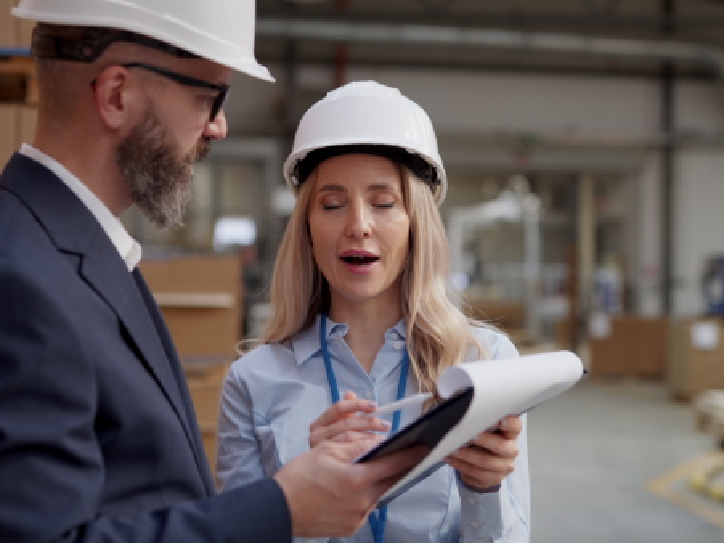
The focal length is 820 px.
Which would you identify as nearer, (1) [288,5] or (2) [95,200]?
(2) [95,200]

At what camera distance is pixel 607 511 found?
585cm

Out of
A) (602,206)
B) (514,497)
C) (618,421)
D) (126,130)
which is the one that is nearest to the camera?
(126,130)

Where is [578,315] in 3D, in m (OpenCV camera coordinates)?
(3.52, 0.72, 13.36)

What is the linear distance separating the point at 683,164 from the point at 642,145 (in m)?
0.85

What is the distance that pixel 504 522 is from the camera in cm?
162

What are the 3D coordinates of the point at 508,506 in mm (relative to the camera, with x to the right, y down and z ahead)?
(297, 479, 1672)

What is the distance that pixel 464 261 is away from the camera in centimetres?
1504

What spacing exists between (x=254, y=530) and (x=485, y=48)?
432 inches

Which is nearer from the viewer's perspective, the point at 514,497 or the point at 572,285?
the point at 514,497

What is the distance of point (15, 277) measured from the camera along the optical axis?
1001 millimetres

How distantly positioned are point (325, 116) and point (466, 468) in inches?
32.1

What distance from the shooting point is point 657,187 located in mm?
13642

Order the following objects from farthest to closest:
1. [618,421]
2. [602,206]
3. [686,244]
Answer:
[602,206], [686,244], [618,421]

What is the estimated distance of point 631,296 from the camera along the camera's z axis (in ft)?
45.6

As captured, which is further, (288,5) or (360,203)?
(288,5)

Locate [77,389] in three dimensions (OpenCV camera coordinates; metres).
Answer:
(-0.35, 0.15, 1.01)

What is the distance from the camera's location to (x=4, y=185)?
1.17m

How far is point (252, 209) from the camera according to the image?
45.8 feet

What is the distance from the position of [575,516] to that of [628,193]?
9.37m

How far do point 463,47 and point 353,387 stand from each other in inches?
392

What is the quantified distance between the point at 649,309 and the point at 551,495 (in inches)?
323

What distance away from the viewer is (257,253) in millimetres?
11802
